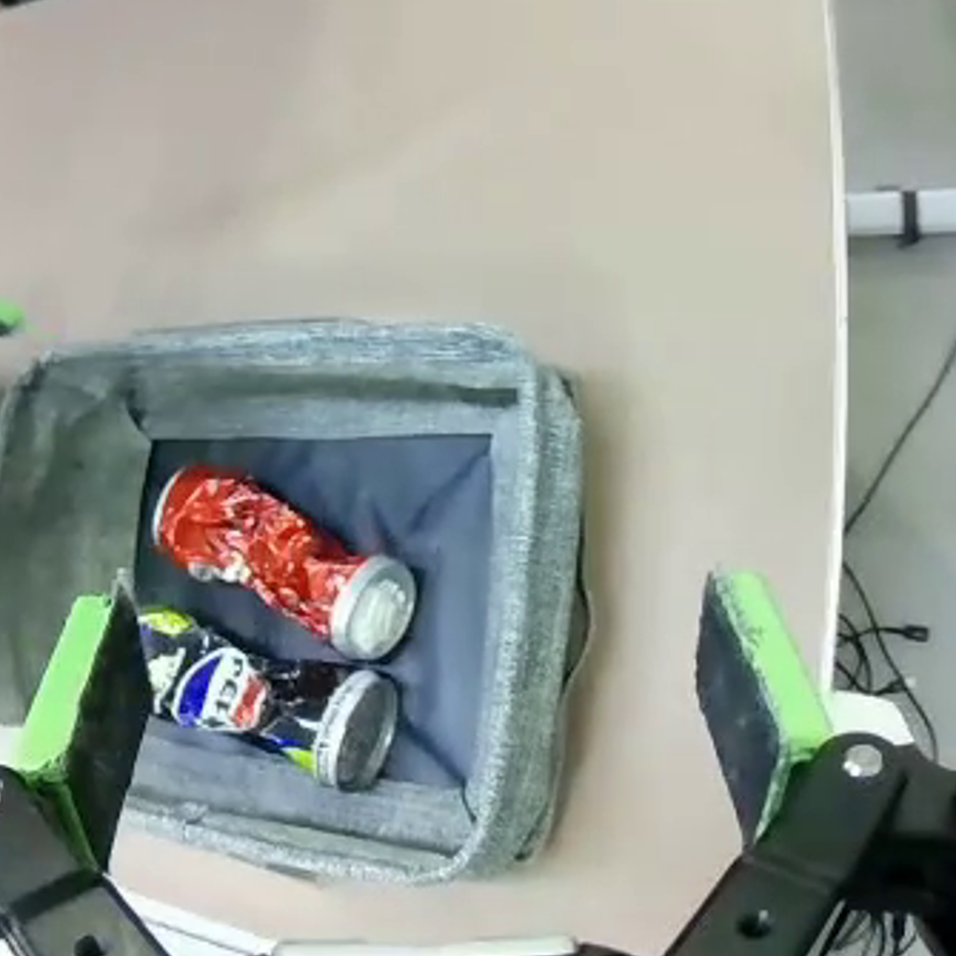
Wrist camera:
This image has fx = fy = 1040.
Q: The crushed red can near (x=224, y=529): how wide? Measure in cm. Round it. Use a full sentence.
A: The width of the crushed red can near (x=224, y=529) is 4 centimetres.
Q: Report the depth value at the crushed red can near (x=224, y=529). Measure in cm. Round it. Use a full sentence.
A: Looking through the camera, the crushed red can near (x=224, y=529) is about 48 centimetres away.
